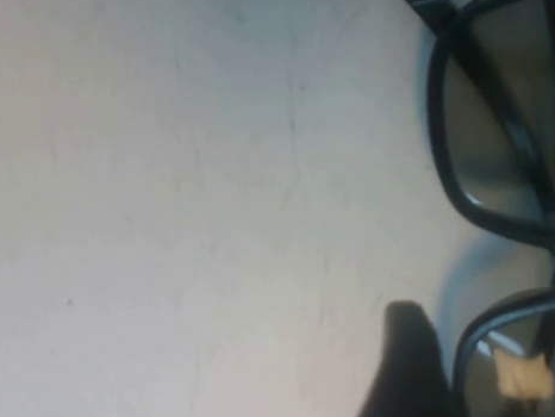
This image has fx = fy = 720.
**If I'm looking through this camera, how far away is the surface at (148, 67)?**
about 182 millimeters

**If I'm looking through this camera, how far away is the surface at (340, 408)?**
about 206 millimeters

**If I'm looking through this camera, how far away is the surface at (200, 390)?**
about 201 millimeters

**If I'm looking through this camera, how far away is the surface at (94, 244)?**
about 189 millimeters

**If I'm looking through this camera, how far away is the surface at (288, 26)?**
about 183 millimeters

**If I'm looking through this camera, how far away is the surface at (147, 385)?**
about 199 millimeters

